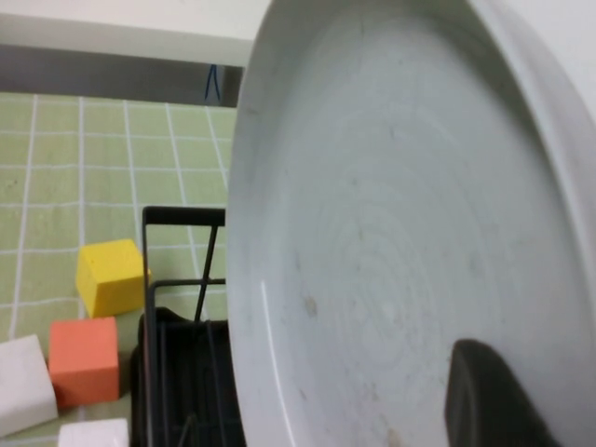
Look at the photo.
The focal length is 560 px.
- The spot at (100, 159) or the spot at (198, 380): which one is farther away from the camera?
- the spot at (100, 159)
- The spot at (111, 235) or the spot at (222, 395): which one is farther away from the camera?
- the spot at (111, 235)
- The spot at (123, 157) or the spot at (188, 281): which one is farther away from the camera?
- the spot at (123, 157)
